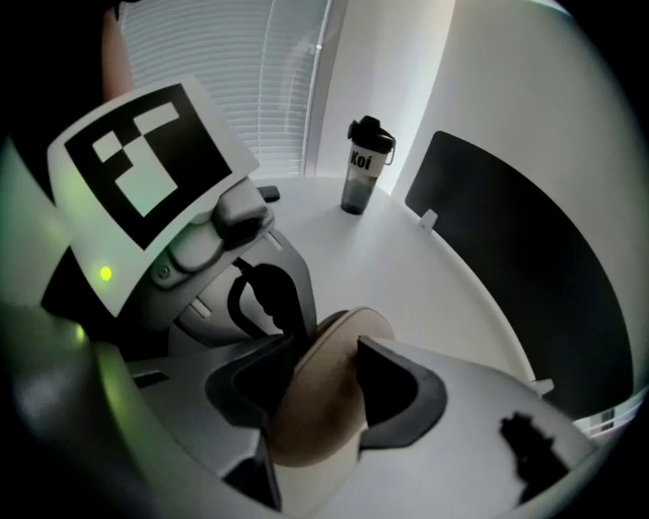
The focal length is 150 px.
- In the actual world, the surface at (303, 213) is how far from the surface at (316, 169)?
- Approx. 0.269 m
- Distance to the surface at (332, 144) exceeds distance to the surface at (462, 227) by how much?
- Approx. 0.164 m
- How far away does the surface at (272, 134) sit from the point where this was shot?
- Approx. 0.382 m
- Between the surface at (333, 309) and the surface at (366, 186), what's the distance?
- Approx. 0.271 m
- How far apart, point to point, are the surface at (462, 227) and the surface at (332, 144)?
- Approx. 0.470 m
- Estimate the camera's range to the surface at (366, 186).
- Approx. 0.315 m
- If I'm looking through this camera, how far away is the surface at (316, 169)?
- Approx. 0.503 m
